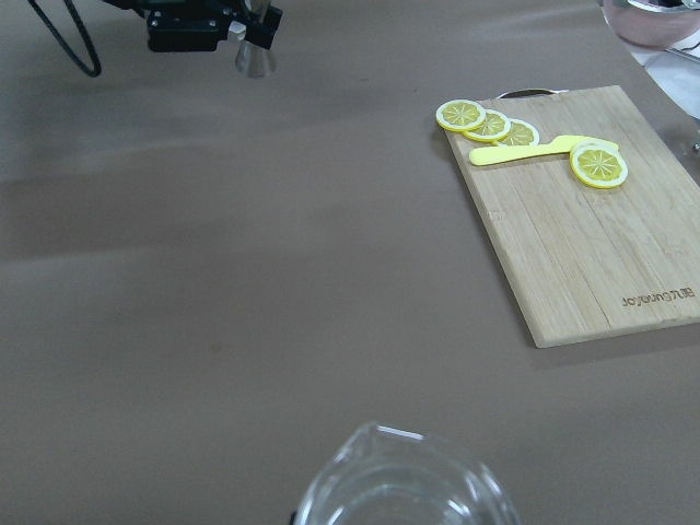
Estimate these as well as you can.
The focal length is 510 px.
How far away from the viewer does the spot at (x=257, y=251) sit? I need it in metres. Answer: 0.507 metres from the camera.
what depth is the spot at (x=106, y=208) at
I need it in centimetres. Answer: 53.9 centimetres, roughly.
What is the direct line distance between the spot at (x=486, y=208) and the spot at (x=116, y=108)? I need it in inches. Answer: roughly 18.6 inches
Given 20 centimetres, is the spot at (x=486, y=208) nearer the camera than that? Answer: no
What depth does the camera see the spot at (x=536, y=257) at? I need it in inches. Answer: 19.0 inches.
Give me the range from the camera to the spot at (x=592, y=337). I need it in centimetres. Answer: Depth: 43.9 centimetres.
